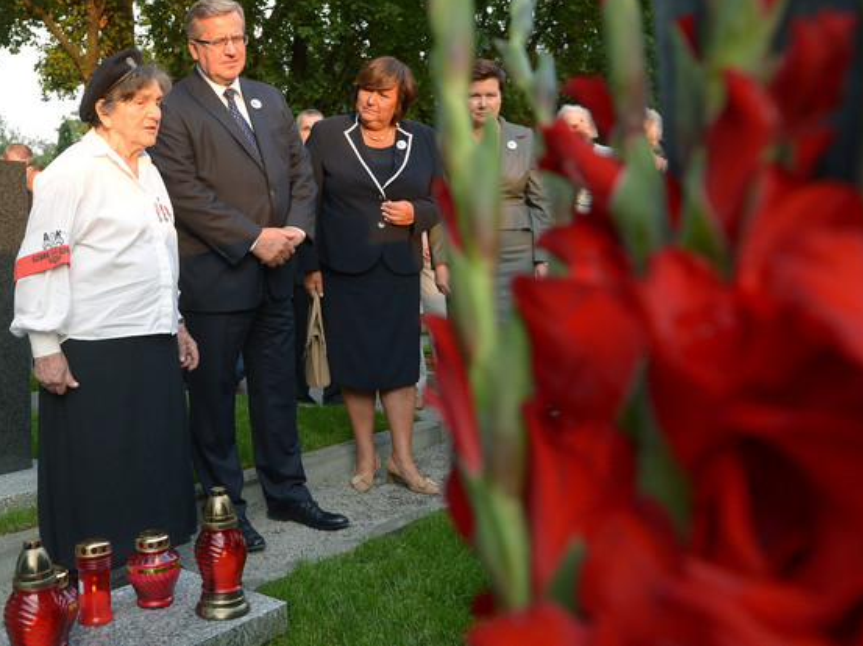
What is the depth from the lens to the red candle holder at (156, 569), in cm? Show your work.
Edge pixels: (153, 530), (153, 609)
Physical span across the view ≈ 29.7 cm
Span in pixels = 609 − 530 = 79 px
Focal length ≈ 970 px
Depth = focal length × physical span ÷ span in pixels = 970 × 29.7 ÷ 79 = 364.7 cm
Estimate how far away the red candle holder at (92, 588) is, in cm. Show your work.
Edge pixels: (93, 539), (95, 626)
Physical span across the view ≈ 31.7 cm
Span in pixels = √((95 − 93)² + (626 − 539)²) = 87 px
Depth = focal length × physical span ÷ span in pixels = 970 × 31.7 ÷ 87 = 353.4 cm
